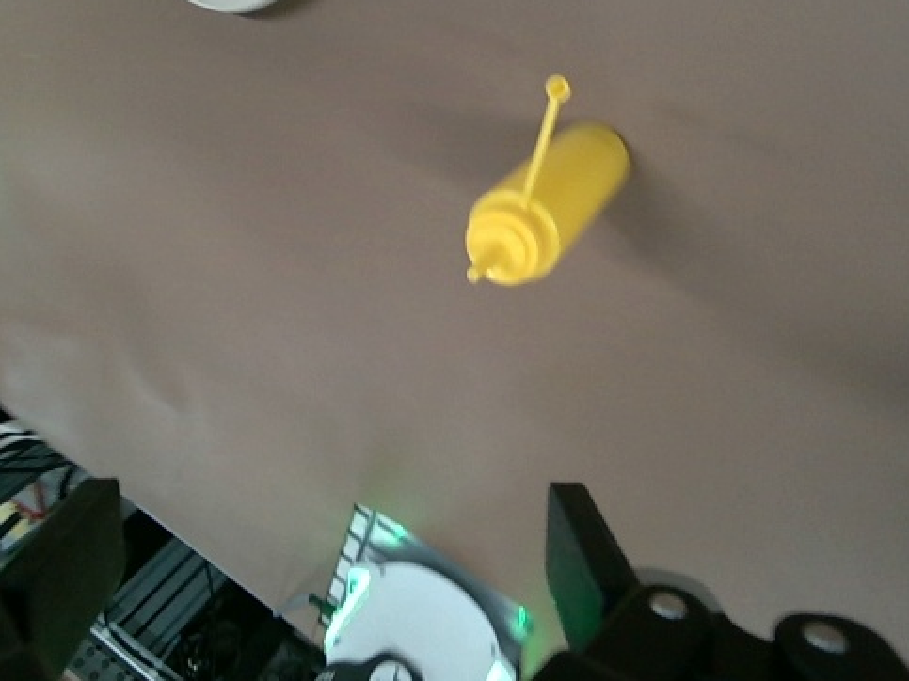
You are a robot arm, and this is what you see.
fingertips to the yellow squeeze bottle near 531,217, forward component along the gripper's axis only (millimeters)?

Around 191 mm

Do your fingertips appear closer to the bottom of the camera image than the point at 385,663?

No

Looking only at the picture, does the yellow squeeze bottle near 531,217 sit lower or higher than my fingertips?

Higher

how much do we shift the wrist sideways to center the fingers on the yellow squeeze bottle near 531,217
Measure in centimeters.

8.1 cm to the right

